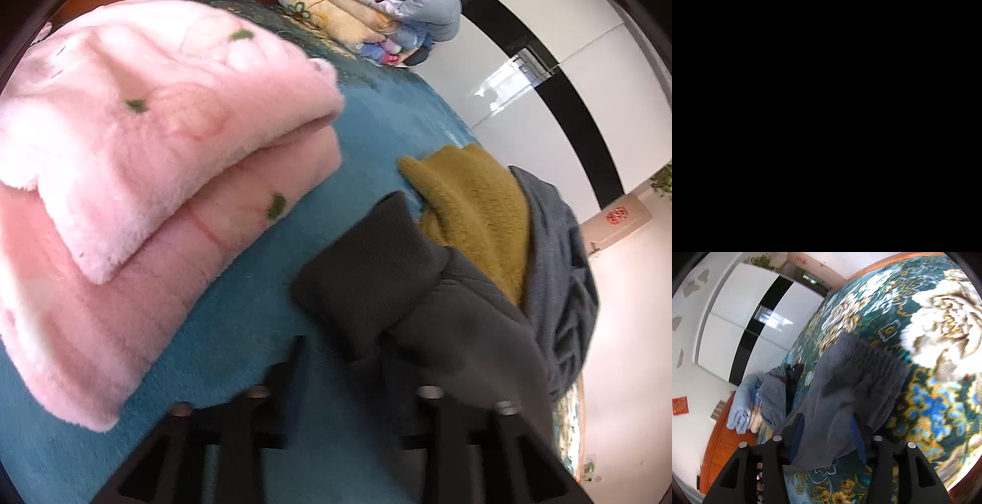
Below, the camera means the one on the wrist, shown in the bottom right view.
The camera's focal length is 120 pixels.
**Question:** how much further back is the point at x=732, y=335 compared to the point at x=826, y=306
A. 323mm B. 516mm
**Answer:** B

**Question:** How far is the point at x=922, y=383 located from the point at x=748, y=393?
A. 3090mm B. 1436mm
**Answer:** B

**Question:** distance camera the point at x=767, y=386
A. 109mm B. 512mm C. 1109mm D. 236mm
**Answer:** B

**Question:** whether the point at x=756, y=437 is farther from the viewer than the point at x=922, y=383
A. Yes B. No
**Answer:** A

**Question:** Is the separation between the point at x=741, y=353 and the camera under 3000mm?
A. Yes B. No
**Answer:** A

**Question:** How far apart are the point at x=826, y=306 and the point at x=741, y=353 in real space, point to point?
A. 853mm B. 1597mm
**Answer:** B

**Question:** What is the distance between the camera and the point at x=748, y=393?
A. 4808mm B. 1133mm C. 550mm D. 2334mm
**Answer:** B

**Question:** If you measured straight from the point at x=767, y=386 to the point at x=756, y=437 with a ruler, what would you get?
A. 753mm B. 1100mm C. 1607mm
**Answer:** B

